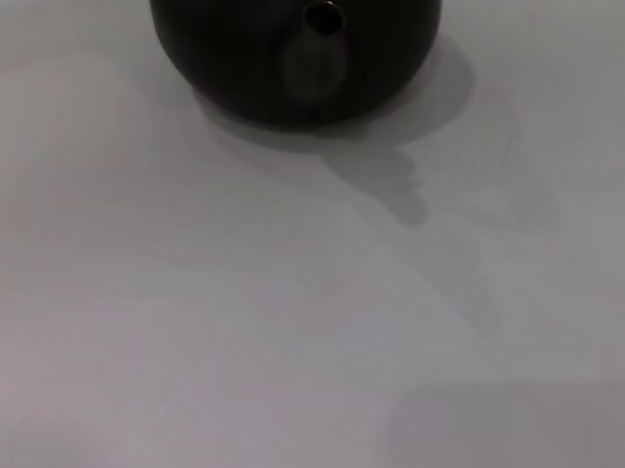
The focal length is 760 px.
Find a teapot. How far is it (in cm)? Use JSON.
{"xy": [301, 41], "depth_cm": 27.7}
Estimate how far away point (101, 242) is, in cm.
30.6
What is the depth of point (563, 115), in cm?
36.7
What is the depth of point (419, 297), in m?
0.28
